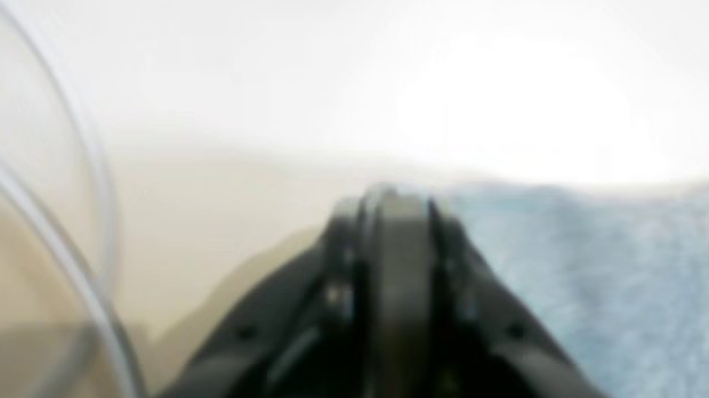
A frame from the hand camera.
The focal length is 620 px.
pixel (416, 94) z distance from camera: 16.7 cm
nearer item, pixel (262, 391) vs pixel (517, 221): pixel (262, 391)
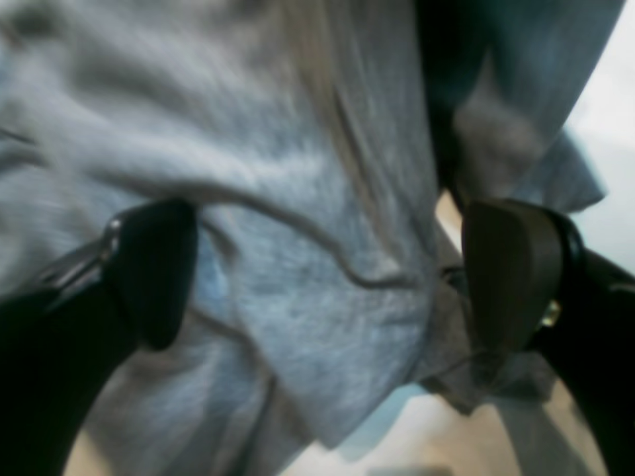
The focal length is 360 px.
pixel (568, 452) z distance from camera: 11.6 cm
nearer item, pixel (623, 90) vs pixel (423, 380): pixel (423, 380)
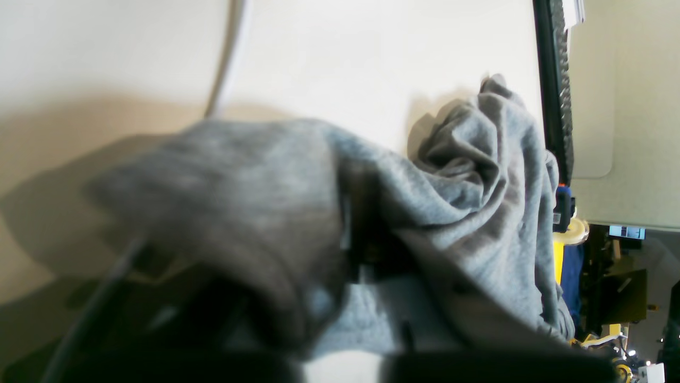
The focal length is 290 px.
pixel (112, 56) z distance from camera: 7.3 cm
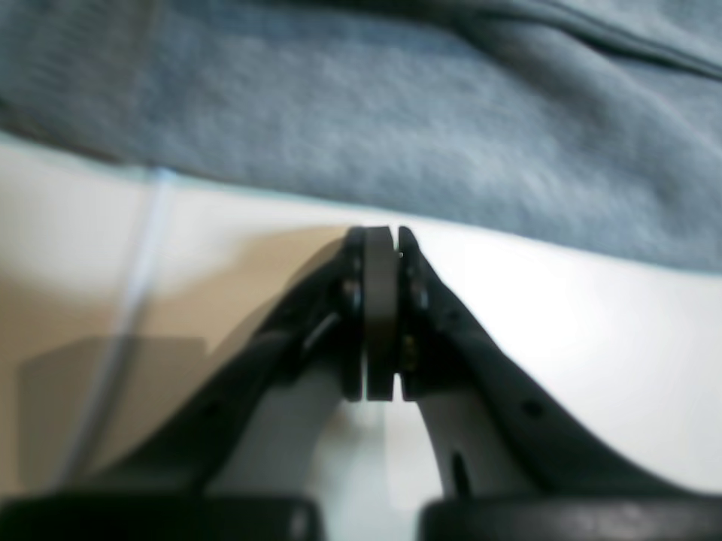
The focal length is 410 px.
pixel (478, 132) z distance from camera: 13.5 cm
